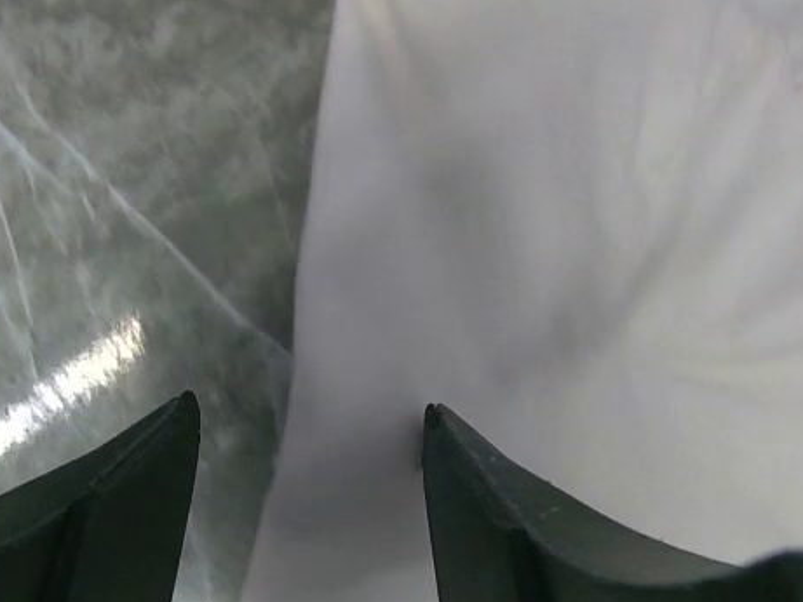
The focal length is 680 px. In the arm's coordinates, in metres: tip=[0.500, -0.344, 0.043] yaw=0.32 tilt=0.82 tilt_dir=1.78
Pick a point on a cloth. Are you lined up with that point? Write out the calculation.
Cloth: at (601, 228)
Going straight down, the gripper lands at: (304, 401)
Gap right in the image ≈ 0.076 m
Gap up in the image ≈ 0.044 m
Image right, in the arm's axes = (cos(yaw), sin(yaw)) = (cos(0.32), sin(0.32)) = (0.949, 0.315)
Image up, in the arm's axes = (-sin(yaw), cos(yaw)) = (-0.315, 0.949)
Move = gap right × image right + gap up × image up = 0.076 × (0.949, 0.315) + 0.044 × (-0.315, 0.949) = (0.058, 0.066) m
Goal = tip + move = (0.500, -0.344) + (0.058, 0.066) = (0.558, -0.278) m
Distance to move = √(0.058² + 0.066²) = 0.088 m
Lined up (within 0.02 m)? 0.088 ≥ 0.02, so no
